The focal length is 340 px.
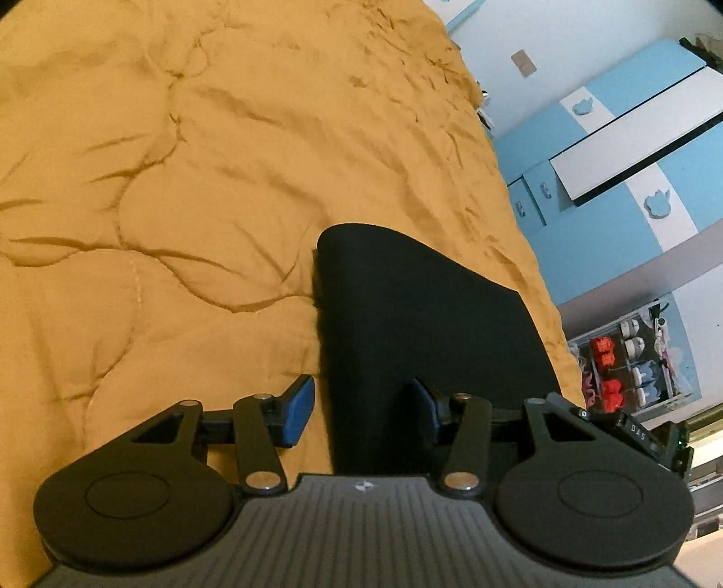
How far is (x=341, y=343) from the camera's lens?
0.15m

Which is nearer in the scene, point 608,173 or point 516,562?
point 516,562

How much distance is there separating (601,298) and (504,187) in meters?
0.96

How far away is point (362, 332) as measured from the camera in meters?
0.15

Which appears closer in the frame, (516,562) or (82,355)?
(516,562)

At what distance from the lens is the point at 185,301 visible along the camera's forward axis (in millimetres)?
131

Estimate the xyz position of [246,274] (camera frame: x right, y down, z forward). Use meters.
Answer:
(-0.056, -0.013, 0.157)

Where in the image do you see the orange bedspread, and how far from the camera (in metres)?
[158, 180], 0.144 metres

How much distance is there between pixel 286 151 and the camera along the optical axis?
21.8 centimetres

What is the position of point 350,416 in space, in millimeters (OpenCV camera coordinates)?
(-5, 50, 139)

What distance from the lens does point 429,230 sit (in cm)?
29.7

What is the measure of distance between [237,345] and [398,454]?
85 mm

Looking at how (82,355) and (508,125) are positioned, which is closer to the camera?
(82,355)

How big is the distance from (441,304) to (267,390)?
0.11 meters

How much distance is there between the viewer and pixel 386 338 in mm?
160

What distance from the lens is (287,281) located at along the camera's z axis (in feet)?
0.56

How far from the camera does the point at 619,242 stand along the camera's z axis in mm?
1115

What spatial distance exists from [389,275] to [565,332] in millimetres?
1702

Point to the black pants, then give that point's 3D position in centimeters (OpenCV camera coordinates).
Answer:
(420, 326), at (3.1, 1.4, 17.9)
